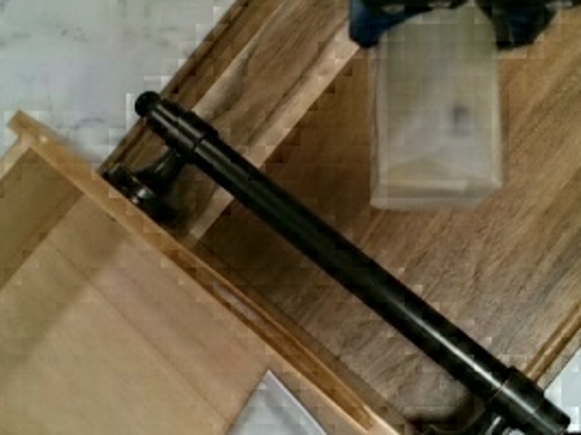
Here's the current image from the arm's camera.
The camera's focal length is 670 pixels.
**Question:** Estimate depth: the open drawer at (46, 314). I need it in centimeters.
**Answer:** Approximately 44.8 centimeters

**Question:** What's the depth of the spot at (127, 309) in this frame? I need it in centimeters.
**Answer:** Approximately 44.0 centimeters

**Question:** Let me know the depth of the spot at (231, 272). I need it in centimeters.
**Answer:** Approximately 43.6 centimeters

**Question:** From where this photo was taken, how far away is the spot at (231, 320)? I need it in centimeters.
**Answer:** Approximately 35.4 centimeters

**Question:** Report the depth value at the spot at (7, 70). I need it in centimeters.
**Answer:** Approximately 51.1 centimeters

